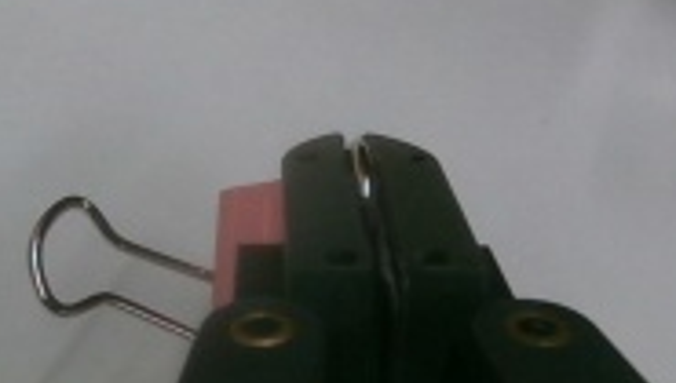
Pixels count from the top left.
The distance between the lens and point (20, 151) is 15.2 cm.
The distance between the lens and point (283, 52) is 19.8 cm.
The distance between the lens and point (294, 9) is 20.9 cm.
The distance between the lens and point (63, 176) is 15.3 cm.
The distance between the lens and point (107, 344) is 14.0 cm.
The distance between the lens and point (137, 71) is 17.5 cm.
